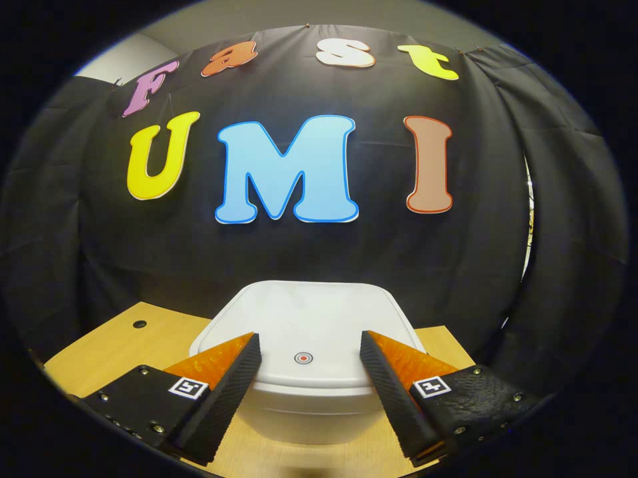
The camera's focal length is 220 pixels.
I want to know how far the spot at pixel (232,365) is from the camera.
A) 7.7 inches
B) 16.5 inches
C) 3.6 inches
Answer:
C) 3.6 inches
I want to know how far the spot at pixel (187,274) is from the camera.
A) 11.7 inches
B) 20.7 inches
Answer:
B) 20.7 inches
I want to know how far the spot at pixel (214,243) is from the camera.
A) 30.7 inches
B) 19.8 inches
Answer:
B) 19.8 inches
